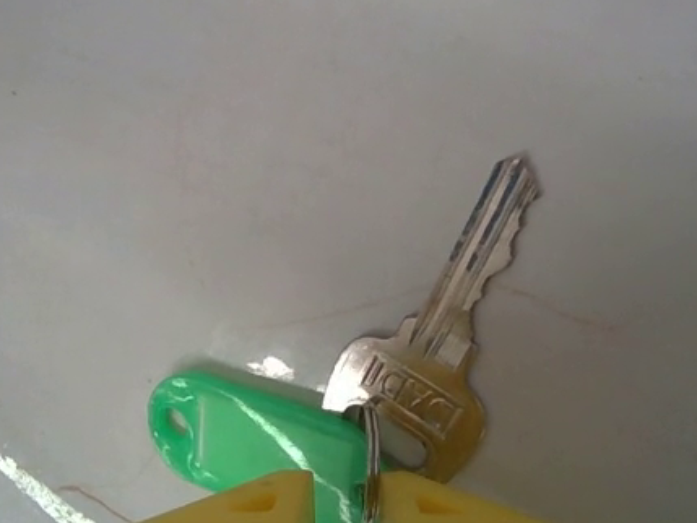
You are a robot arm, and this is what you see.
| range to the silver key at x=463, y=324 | 0.095 m. |
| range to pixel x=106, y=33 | 0.119 m. |
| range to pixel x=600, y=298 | 0.087 m. |
